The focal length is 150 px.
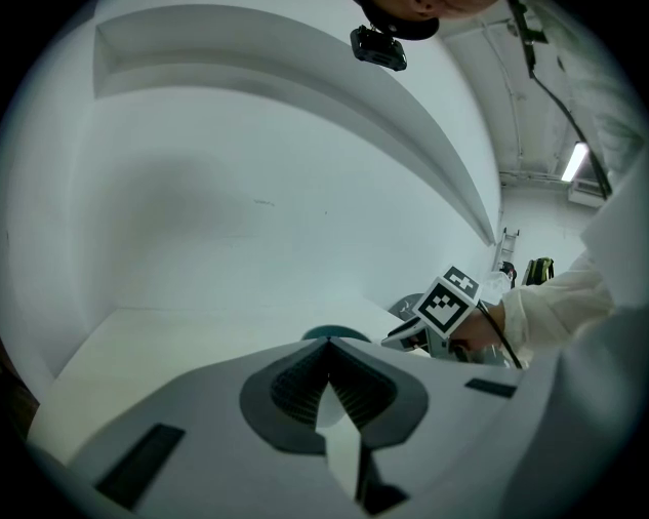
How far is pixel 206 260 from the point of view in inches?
12.16

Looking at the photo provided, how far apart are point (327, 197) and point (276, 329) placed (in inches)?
14.58

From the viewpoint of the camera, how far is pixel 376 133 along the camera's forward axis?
16.67 inches

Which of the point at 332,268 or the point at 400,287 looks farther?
the point at 400,287

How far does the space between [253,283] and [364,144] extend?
530 mm

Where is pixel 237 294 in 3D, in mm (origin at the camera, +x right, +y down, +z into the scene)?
(-225, 92, 364)

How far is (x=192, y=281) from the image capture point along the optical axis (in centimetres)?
30.0

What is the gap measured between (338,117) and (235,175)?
0.34 m

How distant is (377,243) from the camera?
54.7 cm

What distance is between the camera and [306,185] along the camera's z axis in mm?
376

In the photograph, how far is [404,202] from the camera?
0.56m

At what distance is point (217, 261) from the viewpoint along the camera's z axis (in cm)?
32.2

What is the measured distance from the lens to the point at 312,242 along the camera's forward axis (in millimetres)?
429

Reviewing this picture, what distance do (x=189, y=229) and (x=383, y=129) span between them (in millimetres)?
659

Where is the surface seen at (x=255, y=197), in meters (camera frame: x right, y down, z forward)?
(-0.160, -0.145, 0.330)

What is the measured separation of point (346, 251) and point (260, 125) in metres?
0.42

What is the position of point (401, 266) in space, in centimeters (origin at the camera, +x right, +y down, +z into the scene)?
(34.6, 3.0, 65.3)

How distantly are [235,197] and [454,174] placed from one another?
1005mm

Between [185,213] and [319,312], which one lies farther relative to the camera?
[319,312]

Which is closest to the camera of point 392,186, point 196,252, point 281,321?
point 196,252

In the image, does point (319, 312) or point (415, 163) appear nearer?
point (319, 312)

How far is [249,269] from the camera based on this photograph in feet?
1.20

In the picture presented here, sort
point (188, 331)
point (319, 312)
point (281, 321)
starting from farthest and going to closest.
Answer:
point (319, 312) → point (281, 321) → point (188, 331)
